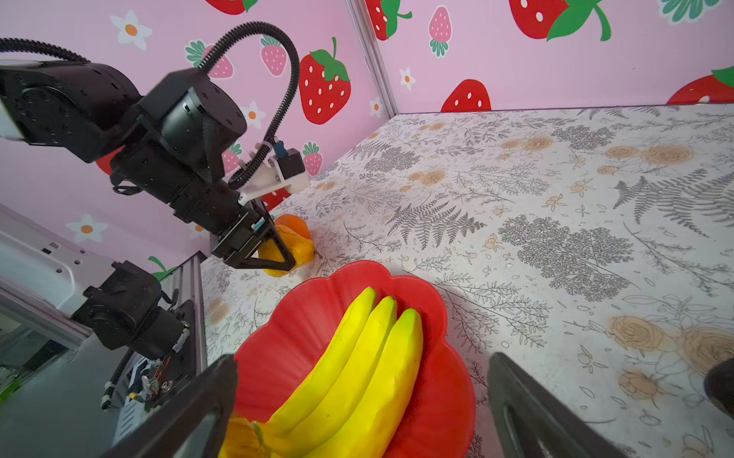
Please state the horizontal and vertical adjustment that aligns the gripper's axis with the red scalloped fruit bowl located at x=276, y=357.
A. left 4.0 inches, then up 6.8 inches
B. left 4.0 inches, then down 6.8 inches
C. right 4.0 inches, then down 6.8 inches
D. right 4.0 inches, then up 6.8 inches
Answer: B
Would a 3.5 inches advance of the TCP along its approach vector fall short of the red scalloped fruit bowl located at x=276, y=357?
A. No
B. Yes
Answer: B
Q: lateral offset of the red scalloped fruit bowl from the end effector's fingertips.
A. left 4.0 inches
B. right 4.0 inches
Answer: A
